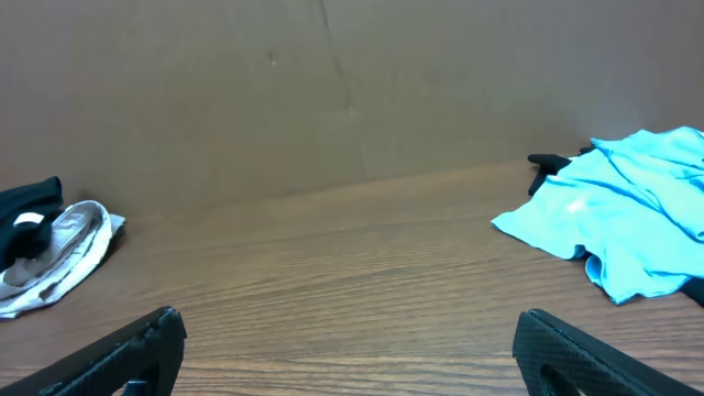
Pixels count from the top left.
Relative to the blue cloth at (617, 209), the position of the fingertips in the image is lower.
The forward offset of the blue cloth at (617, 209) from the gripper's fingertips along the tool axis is 27 cm.
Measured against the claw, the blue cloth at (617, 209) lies right.
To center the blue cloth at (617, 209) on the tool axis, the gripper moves 29 cm to the right and 10 cm down.
